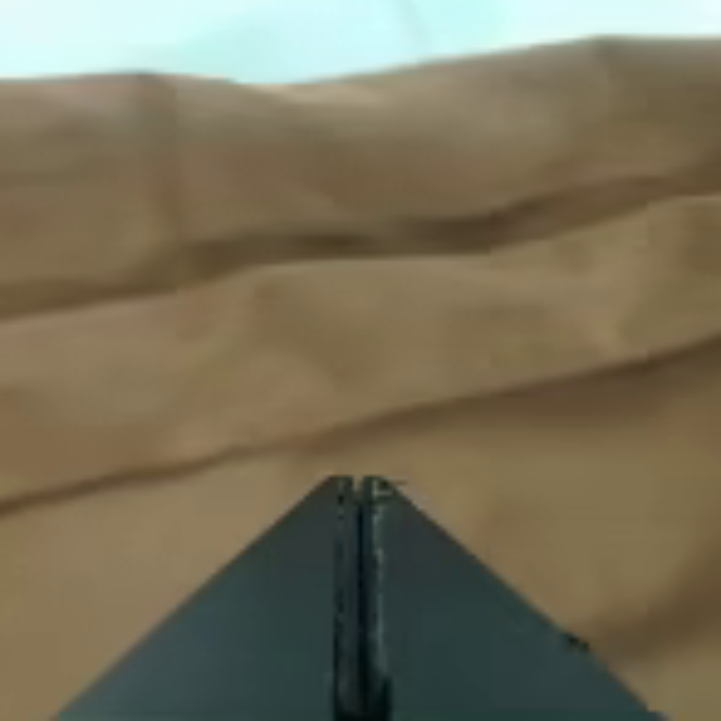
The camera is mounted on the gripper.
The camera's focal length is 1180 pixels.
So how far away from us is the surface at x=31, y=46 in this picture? About 25.7 cm.
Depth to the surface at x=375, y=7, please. About 28.9 cm.
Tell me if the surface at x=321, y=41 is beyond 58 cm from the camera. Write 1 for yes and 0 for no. 0
